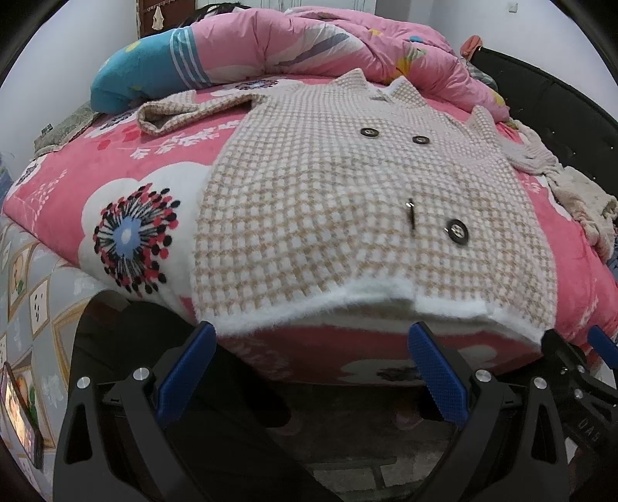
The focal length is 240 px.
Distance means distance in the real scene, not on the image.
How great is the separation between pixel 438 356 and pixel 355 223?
0.126m

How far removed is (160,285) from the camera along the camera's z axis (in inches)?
7.94

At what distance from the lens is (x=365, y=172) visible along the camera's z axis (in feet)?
0.739

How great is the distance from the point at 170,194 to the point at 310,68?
2.267 feet

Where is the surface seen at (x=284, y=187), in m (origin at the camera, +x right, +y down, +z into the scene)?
(-0.023, -0.066, 0.207)

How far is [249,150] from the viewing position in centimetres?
24.5

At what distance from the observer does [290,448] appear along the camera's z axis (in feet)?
1.548

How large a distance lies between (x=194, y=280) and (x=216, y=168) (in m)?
0.118

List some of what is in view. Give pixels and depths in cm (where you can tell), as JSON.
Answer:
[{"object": "bed", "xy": [128, 185], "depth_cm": 22.4}, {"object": "pink quilt", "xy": [309, 43]}]

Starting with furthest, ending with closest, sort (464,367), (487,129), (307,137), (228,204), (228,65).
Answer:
(228,65) > (487,129) > (307,137) > (228,204) > (464,367)

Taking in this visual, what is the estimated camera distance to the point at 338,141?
260 mm

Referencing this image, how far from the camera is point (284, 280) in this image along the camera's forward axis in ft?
0.594

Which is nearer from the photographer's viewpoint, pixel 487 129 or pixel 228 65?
pixel 487 129

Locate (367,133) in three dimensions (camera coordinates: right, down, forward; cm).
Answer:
(8.0, -17.5, 28.9)

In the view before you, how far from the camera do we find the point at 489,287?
0.173 m

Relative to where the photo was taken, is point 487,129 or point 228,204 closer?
point 228,204

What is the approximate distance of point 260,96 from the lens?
0.334m
